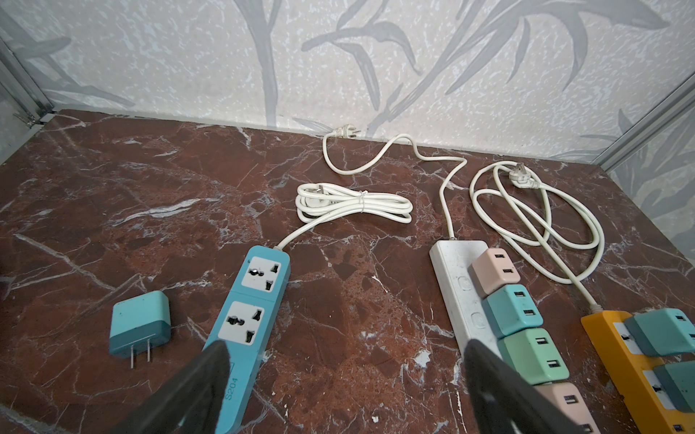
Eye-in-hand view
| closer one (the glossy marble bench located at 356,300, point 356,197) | glossy marble bench located at 356,300 |
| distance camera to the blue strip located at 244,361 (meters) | 0.222 |
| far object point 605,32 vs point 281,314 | point 605,32 |
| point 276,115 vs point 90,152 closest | point 90,152 |
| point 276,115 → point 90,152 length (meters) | 0.290 |
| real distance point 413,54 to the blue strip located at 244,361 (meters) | 0.483 |
